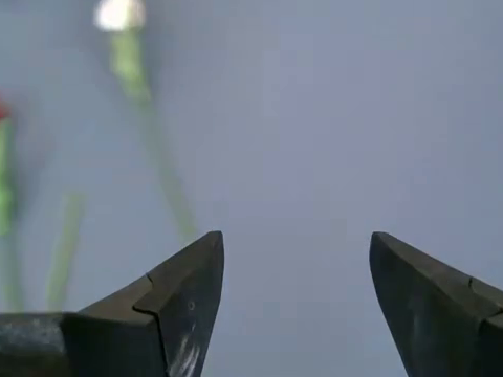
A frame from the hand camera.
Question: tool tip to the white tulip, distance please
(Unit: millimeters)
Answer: 389mm

